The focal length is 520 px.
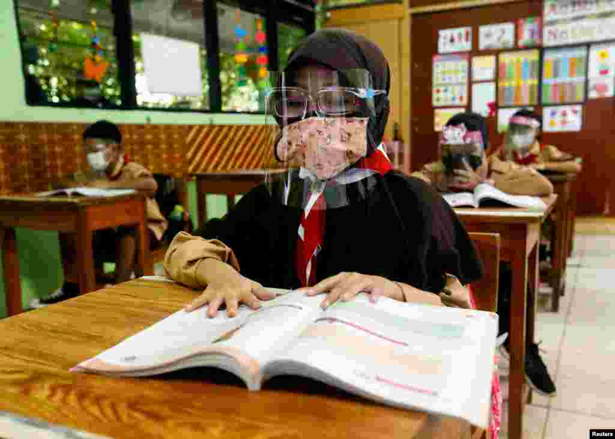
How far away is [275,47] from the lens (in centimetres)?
527

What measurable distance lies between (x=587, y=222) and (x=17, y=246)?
4978 millimetres

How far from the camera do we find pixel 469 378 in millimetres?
495

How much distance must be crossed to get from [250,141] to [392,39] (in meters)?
2.40

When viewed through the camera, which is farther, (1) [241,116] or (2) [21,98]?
(1) [241,116]

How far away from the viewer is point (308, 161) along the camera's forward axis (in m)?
0.90

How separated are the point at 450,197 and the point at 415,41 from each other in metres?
4.50

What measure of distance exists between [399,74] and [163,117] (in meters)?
3.10

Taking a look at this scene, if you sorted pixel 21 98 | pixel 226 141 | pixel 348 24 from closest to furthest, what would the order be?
pixel 21 98 → pixel 226 141 → pixel 348 24

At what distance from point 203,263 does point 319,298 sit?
29 cm

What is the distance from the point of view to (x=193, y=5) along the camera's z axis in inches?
168

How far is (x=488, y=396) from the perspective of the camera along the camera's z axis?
48 centimetres

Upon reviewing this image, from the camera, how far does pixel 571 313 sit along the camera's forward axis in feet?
8.85

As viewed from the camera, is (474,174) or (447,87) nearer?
(474,174)

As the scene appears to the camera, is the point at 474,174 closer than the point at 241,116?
Yes

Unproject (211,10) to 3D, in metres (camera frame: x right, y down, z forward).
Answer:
(-0.81, -1.77, 4.37)

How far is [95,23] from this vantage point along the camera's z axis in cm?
336

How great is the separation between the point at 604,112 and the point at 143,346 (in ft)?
18.4

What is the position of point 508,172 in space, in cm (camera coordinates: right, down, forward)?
(102, -24, 262)

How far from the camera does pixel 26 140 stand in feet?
9.33

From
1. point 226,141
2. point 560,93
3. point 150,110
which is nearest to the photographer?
point 150,110

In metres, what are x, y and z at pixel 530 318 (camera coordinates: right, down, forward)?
(0.76, 0.34, 1.77)

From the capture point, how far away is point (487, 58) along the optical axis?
218 inches
